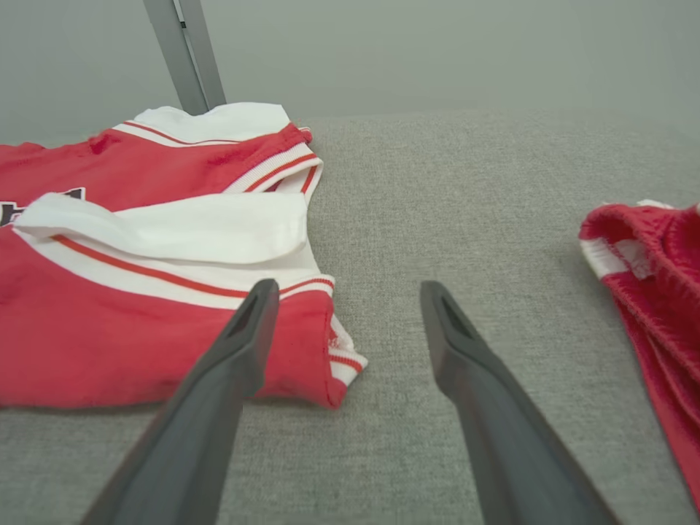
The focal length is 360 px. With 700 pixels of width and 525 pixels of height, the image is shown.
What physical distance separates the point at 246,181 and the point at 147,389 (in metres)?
0.126

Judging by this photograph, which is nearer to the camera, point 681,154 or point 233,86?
point 681,154

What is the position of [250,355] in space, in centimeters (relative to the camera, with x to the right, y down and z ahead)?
(-2.3, 2.1, 8.1)

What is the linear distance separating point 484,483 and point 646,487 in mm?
84

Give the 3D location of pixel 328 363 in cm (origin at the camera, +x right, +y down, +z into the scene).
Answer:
(-0.7, 3.4, 12.1)

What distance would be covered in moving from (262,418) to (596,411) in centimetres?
11.7

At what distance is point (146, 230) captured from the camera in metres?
0.165

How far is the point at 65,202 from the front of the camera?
16.4 cm

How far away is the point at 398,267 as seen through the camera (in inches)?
6.84

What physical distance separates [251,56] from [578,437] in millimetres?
605

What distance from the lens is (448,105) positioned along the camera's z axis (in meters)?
0.601

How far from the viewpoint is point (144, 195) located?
20.4 centimetres

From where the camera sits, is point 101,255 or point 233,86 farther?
point 233,86

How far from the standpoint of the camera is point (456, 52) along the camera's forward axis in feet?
1.795

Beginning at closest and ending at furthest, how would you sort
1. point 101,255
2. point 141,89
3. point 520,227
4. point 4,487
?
point 4,487
point 101,255
point 520,227
point 141,89

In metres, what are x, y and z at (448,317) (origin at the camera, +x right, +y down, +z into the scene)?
(0.025, 0.014, 0.091)

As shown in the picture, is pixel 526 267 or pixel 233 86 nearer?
pixel 526 267

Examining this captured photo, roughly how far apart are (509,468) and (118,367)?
12.5cm

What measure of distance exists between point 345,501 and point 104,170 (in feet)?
0.789

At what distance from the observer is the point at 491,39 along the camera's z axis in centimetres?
53.5

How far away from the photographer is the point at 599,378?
135 mm

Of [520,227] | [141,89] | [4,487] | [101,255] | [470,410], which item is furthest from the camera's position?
[141,89]

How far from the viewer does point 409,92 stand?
0.585 metres
